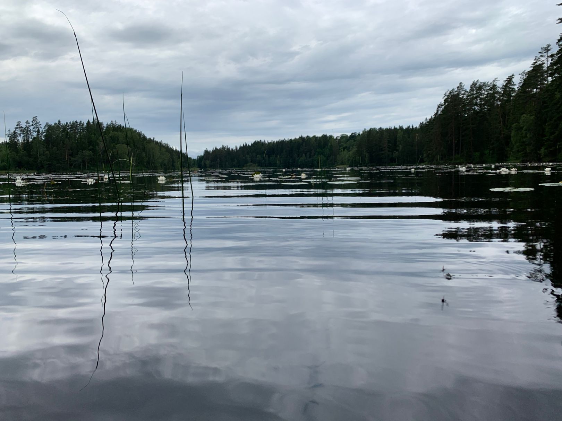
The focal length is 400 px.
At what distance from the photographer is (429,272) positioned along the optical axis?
576 centimetres

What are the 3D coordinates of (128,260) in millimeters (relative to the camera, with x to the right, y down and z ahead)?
(-2710, 882, 7094)

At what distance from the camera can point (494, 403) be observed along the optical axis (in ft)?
8.57

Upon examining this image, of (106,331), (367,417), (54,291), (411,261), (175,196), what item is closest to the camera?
(367,417)

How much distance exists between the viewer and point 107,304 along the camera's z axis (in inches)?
185

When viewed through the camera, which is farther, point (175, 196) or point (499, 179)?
point (499, 179)

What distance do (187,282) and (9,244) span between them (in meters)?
5.80

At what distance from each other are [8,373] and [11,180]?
59.5 meters

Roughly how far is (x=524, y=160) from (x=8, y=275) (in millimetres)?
84079

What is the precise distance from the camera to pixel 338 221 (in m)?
11.5

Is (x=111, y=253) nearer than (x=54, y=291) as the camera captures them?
No

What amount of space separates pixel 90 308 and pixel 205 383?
235 centimetres

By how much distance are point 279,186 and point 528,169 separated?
29.8 metres

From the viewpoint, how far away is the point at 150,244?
27.9 ft

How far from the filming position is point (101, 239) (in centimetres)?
922

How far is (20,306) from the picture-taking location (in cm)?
469

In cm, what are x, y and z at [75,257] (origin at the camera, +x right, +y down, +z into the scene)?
(-381, 87, 740)

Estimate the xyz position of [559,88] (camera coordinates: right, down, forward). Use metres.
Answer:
(36.14, -15.81, 51.81)

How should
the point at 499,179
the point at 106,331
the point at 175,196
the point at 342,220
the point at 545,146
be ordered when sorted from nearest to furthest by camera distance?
the point at 106,331, the point at 342,220, the point at 175,196, the point at 499,179, the point at 545,146

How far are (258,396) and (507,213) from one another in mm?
11107

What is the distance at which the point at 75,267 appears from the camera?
6.62 meters

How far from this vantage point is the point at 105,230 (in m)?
10.7

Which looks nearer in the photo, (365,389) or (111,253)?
(365,389)
